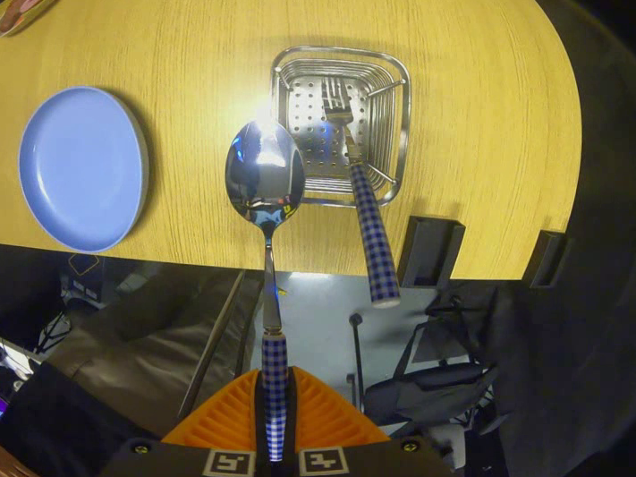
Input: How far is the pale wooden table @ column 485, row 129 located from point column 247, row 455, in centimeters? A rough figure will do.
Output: 32cm.
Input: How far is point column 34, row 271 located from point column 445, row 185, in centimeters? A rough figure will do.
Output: 161cm.
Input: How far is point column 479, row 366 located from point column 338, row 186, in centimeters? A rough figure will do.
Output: 98cm.
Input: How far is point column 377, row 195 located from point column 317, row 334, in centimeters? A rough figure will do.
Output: 115cm.
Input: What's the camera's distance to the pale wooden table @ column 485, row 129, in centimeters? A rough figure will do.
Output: 23cm.
